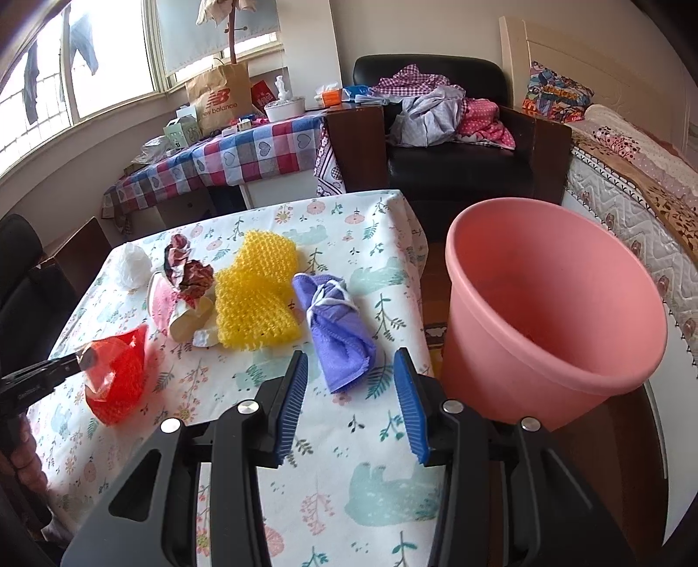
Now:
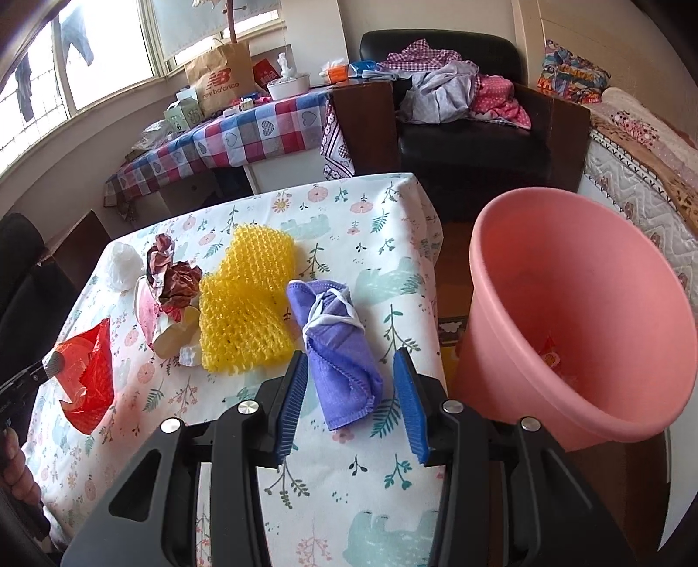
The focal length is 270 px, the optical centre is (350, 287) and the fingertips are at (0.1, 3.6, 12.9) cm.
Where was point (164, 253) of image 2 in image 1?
[181, 250]
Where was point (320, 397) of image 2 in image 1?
[322, 366]
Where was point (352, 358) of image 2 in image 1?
[349, 329]
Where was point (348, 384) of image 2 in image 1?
[346, 351]
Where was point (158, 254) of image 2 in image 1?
[176, 250]
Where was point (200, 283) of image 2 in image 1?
[215, 276]
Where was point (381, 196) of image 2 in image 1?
[372, 209]
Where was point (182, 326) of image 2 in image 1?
[196, 313]
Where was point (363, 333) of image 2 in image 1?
[358, 314]
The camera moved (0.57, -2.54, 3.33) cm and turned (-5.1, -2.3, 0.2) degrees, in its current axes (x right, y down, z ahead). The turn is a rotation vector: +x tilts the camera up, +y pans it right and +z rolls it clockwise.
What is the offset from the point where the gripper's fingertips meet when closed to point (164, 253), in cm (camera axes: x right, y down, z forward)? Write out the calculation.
In image 1: (181, 250)
Lens distortion: too large to triangulate
Depth ≈ 18.5 cm
Right of the camera ≈ -15.5 cm
Down from the camera ≈ -2.9 cm
From the fingertips = (right, down, depth) − fingertips = (-15.5, -2.9, 18.5) − (0.1, 3.6, 12.9) = (-15.6, -6.5, 5.6) cm
If I closed now, would that point be between the fingertips? no
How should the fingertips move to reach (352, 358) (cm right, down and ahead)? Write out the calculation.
In image 1: (349, 329)
Lens distortion: small
Without the rotation = (349, 329) rotated by (5.1, 2.3, -0.2) degrees = (360, 305)
Disparity in y = 305 − 358 = -53 px
Pixels from centre = 305 − 287 = 18 px
Depth = (focal length × move down − pixels from centre × move ahead) ÷ disparity = (270 × (-2.54) − 18 × 3.33) ÷ (-53) = (-685.8 − 59.94) ÷ (-53) = -745.74 ÷ (-53) = 14.1 cm
Right of the camera = (x − centre x) × depth ÷ focal length = (352 − 350) × 14.1 ÷ 270 = 0.1 cm
Down from the camera = (y − centre y) × depth ÷ focal length = (358 − 287) × 14.1 ÷ 270 = 3.7 cm
From the fingertips = (right, down, depth) − fingertips = (0.1, 3.7, 14.1) − (0.1, 3.6, 12.9) = (0.0, 0.1, 1.2) cm
If I closed now, would that point be between the fingertips? maybe
